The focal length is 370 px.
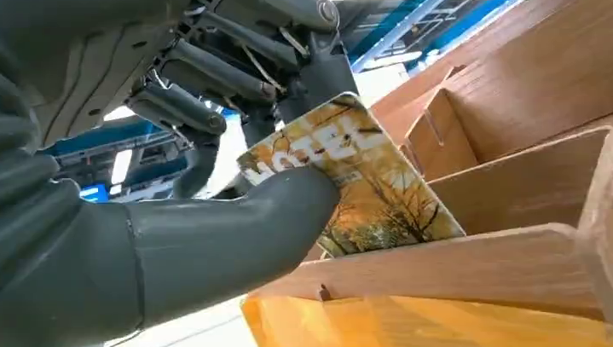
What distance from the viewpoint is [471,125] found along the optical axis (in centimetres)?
20.1

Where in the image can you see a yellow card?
(374,182)

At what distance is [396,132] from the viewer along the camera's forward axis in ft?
0.785

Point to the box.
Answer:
[545, 93]

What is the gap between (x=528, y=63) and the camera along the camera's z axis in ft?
0.574

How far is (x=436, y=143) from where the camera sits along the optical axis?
0.617ft

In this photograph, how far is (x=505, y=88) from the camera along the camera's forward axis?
18.5cm
